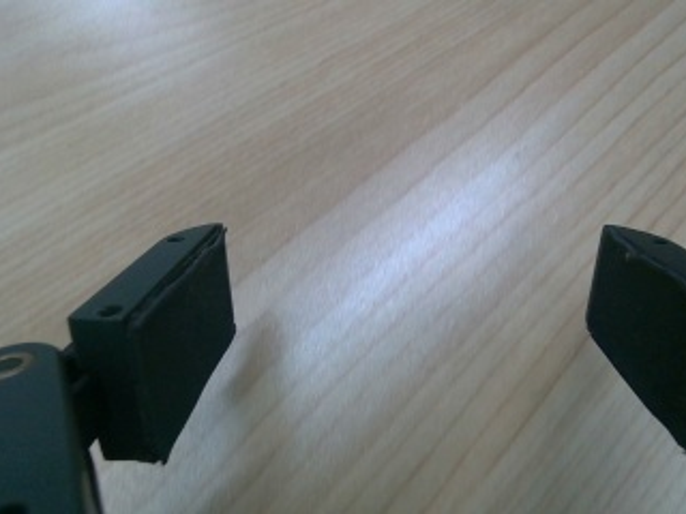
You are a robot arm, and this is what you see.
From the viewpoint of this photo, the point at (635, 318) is 8.3 cm away.
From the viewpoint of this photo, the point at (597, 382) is 11.1 cm away.
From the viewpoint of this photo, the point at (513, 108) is 14.8 cm away.
